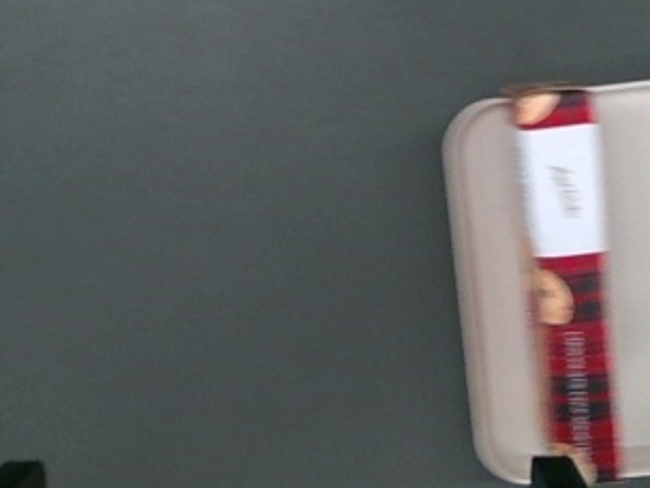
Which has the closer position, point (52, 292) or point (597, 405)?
point (597, 405)

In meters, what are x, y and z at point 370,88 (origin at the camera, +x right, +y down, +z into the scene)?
(0.031, -0.106, 0.561)

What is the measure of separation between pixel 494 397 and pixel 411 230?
13.0 cm

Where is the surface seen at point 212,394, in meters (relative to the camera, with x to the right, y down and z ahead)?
(-0.081, 0.109, 0.611)

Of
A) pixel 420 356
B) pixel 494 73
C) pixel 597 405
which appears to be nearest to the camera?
pixel 597 405

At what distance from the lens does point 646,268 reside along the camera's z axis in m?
0.56

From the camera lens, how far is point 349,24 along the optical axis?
55.5 cm

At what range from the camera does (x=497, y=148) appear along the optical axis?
55.4cm

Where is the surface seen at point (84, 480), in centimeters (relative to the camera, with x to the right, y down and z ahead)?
(-18.0, 17.6, 63.5)

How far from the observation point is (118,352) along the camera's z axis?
0.61 meters

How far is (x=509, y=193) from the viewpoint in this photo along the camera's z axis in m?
0.56

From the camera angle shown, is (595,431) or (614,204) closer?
(595,431)

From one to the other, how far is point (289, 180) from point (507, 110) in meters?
0.16

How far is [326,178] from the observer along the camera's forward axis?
575 millimetres

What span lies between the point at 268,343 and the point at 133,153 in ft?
0.54

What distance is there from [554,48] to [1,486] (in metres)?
0.48

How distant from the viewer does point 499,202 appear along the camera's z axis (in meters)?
0.56

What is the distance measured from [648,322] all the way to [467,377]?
129 mm

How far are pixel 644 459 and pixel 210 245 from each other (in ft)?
1.10

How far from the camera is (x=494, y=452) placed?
584 mm

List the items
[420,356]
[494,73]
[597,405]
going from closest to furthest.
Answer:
[597,405]
[494,73]
[420,356]

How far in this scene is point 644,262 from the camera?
1.819 feet
